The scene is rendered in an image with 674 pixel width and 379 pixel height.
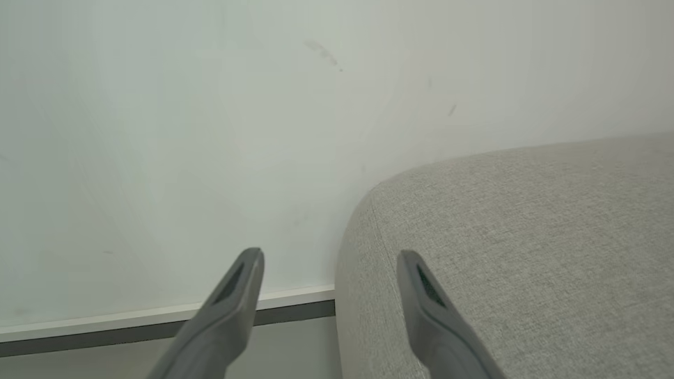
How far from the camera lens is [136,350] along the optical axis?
21.52 inches

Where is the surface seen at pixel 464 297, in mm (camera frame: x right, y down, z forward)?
(71, 61, 184)

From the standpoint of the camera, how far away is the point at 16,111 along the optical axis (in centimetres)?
39.7

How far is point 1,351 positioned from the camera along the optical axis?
0.539 m

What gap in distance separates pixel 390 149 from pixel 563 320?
34.4cm

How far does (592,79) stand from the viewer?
46.1 centimetres

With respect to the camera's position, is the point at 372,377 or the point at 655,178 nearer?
the point at 372,377

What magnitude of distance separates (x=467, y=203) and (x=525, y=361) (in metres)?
0.131

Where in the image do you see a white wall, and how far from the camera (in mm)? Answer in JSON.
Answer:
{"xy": [98, 135], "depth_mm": 421}

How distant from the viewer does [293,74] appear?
420 mm

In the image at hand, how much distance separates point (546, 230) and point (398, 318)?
0.352 feet

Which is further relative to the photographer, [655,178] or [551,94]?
[551,94]

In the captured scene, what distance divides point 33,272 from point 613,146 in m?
0.755

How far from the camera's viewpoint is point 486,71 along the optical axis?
1.453ft

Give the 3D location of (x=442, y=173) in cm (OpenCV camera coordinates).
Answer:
(9.4, -1.4, 31.1)

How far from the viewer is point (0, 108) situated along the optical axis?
1.289ft

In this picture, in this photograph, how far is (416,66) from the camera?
432mm

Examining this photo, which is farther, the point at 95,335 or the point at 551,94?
the point at 95,335
